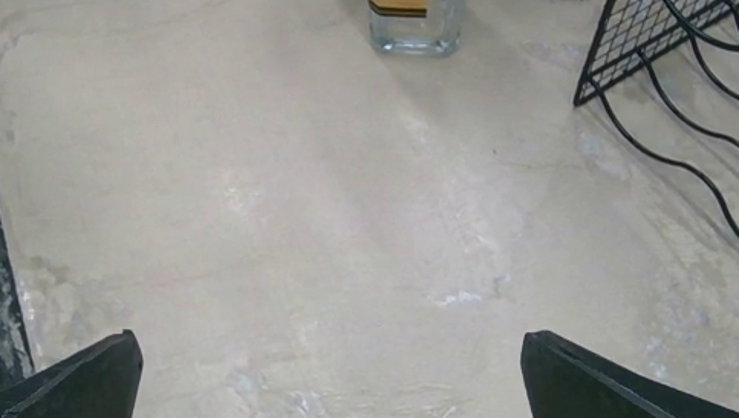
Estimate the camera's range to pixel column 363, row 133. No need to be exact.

Around 43 cm.

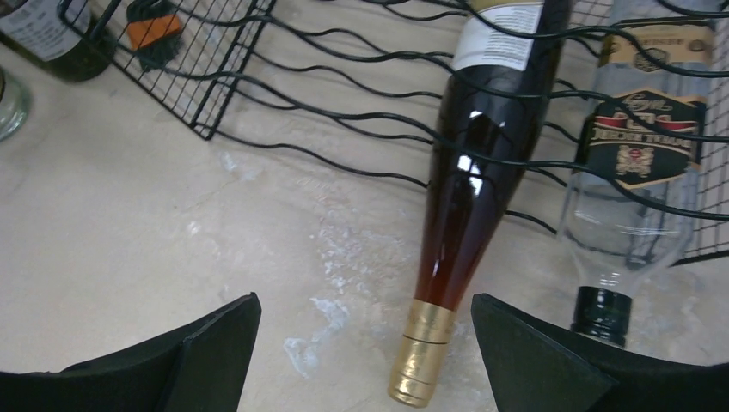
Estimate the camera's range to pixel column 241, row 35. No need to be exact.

Around 36 cm.

